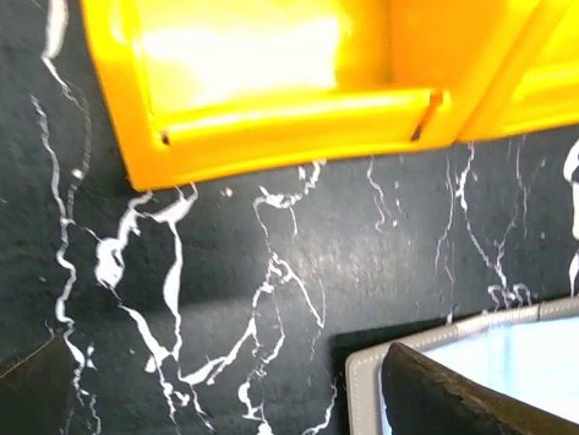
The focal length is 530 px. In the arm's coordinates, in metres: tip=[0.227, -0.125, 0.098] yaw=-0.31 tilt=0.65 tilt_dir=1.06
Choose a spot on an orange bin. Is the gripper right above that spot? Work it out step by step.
Orange bin: pixel (260, 79)
Going straight down, the gripper lands at: (195, 281)
Offset right in the image ~ 0.026 m
Offset up in the image ~ 0.083 m
Image right, in the arm's axes = (cos(yaw), sin(yaw)) = (cos(-0.31), sin(-0.31)) = (0.952, -0.305)
Image up, in the arm's axes = (-sin(yaw), cos(yaw)) = (0.305, 0.952)
Move = offset right * image right + offset up * image up = 0.026 * (0.952, -0.305) + 0.083 * (0.305, 0.952) = (0.050, 0.071) m
New position = tip + move = (0.227, -0.125) + (0.050, 0.071) = (0.277, -0.054) m
Length of the move = sqrt(0.050**2 + 0.071**2) = 0.087 m
Lined up (within 0.02 m)? 0.087 >= 0.02, so no
